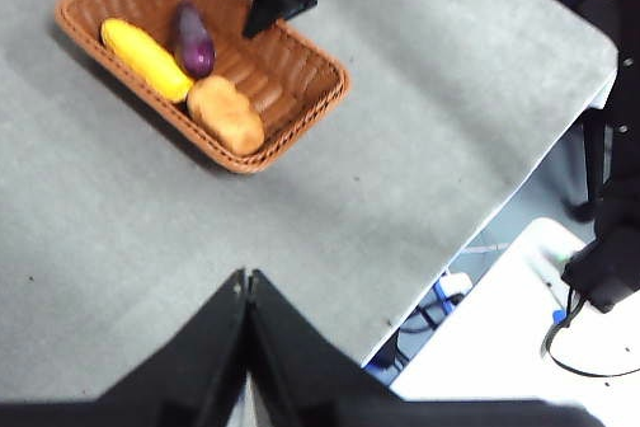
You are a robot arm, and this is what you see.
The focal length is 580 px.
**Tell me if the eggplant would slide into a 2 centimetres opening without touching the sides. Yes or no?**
no

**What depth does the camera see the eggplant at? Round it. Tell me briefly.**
About 61 centimetres.

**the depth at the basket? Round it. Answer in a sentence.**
It's 67 centimetres away.

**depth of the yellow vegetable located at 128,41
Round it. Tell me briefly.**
Maybe 61 centimetres.

